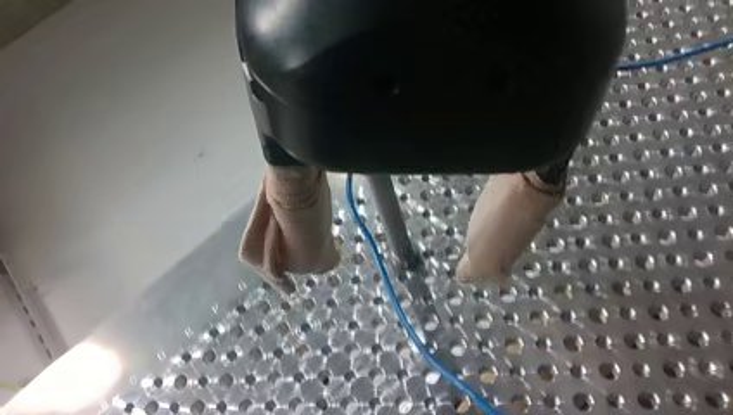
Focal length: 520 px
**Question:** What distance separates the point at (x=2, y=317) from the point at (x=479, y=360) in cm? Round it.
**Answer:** About 138 cm.

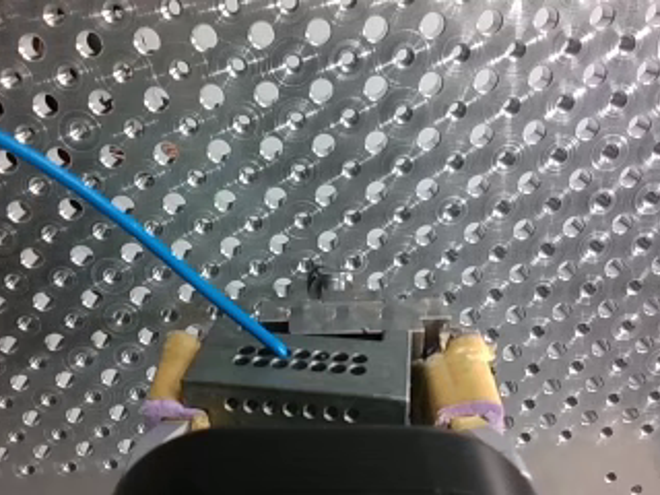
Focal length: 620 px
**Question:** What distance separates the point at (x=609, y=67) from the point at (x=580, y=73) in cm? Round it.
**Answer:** About 1 cm.

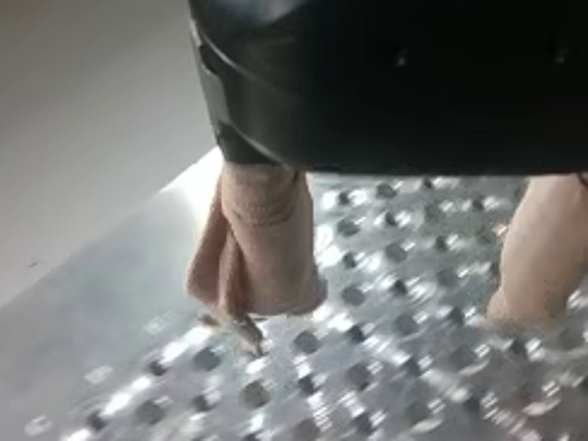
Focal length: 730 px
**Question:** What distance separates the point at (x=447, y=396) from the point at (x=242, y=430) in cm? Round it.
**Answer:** About 5 cm.

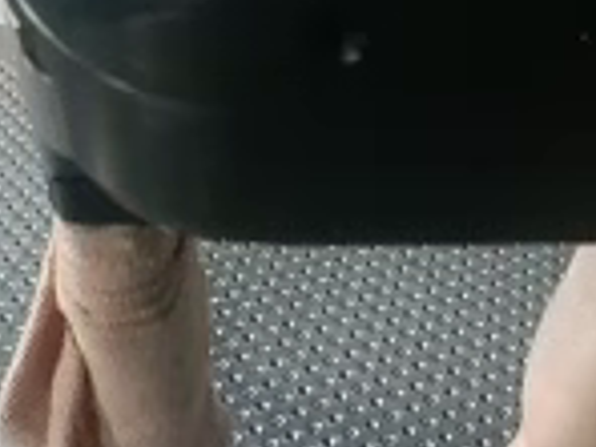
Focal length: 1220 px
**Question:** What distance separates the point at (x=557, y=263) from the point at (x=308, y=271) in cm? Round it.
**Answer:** About 17 cm.

